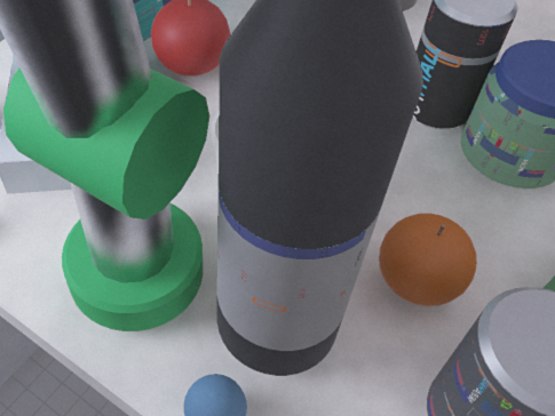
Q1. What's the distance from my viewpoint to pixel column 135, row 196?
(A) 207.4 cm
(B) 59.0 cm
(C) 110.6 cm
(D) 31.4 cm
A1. (D) 31.4 cm

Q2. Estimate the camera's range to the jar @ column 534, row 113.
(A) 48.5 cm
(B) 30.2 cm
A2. (A) 48.5 cm

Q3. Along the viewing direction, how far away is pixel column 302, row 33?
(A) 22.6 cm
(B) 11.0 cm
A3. (A) 22.6 cm

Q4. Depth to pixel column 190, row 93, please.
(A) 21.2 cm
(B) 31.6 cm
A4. (B) 31.6 cm

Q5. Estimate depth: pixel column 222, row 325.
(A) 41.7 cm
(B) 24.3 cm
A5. (A) 41.7 cm

